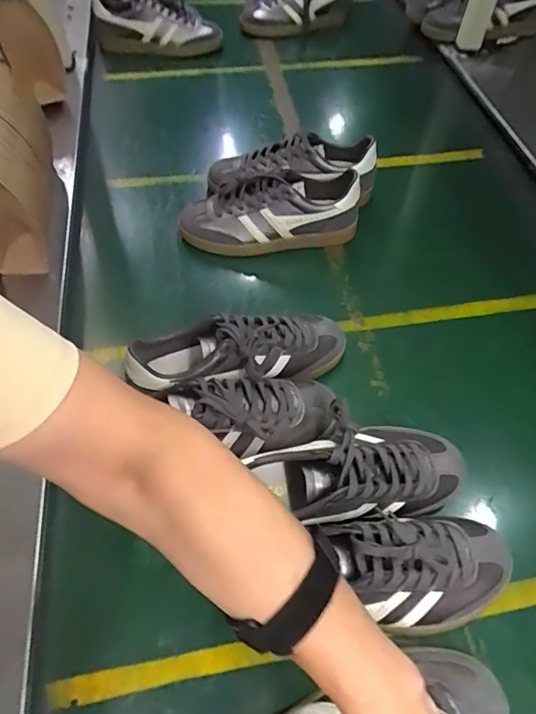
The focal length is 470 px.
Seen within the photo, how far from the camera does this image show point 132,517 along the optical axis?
260 millimetres

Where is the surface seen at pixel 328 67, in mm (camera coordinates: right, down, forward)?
(133, -640, 1042)

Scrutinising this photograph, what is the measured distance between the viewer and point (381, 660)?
272 mm

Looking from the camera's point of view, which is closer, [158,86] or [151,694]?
[151,694]

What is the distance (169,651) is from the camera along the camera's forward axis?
1.400 feet

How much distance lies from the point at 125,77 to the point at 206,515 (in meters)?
1.110

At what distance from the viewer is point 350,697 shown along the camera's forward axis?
25.8 cm

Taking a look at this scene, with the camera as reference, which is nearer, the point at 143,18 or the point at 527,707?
the point at 527,707

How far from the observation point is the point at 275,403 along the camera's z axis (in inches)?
20.34

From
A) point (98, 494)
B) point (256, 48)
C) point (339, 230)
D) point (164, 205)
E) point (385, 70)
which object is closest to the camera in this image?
point (98, 494)

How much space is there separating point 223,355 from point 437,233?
23.44 inches

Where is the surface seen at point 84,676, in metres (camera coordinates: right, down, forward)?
(-0.161, 0.280, 0.413)

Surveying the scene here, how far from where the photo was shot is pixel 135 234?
778 millimetres

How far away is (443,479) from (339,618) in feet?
0.849

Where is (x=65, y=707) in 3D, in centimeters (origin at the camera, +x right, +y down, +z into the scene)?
(-17.1, 29.7, 39.9)

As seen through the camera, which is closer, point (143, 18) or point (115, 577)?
point (115, 577)

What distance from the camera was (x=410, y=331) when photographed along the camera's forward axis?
65.2 cm

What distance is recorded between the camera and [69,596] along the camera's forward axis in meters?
0.445

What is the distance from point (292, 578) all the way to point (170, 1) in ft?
4.083

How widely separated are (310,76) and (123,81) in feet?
1.380

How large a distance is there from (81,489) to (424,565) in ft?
0.970

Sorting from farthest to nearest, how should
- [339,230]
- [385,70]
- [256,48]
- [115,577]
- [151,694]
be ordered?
1. [256,48]
2. [385,70]
3. [339,230]
4. [115,577]
5. [151,694]

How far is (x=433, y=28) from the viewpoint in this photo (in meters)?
1.084
